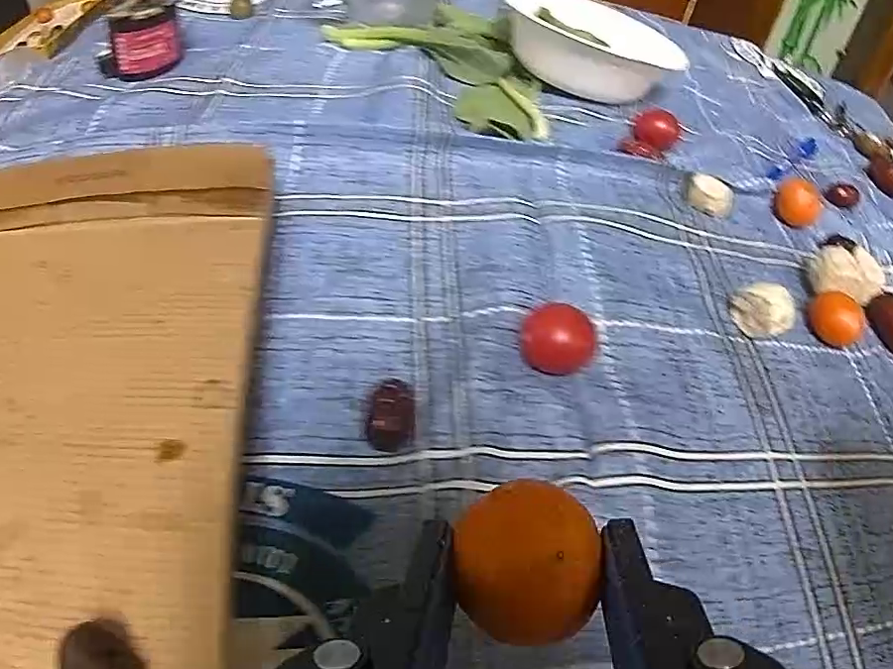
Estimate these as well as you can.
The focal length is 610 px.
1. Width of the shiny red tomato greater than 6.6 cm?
no
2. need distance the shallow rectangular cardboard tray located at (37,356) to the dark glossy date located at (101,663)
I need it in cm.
about 14 cm
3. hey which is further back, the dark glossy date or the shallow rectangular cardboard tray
the shallow rectangular cardboard tray
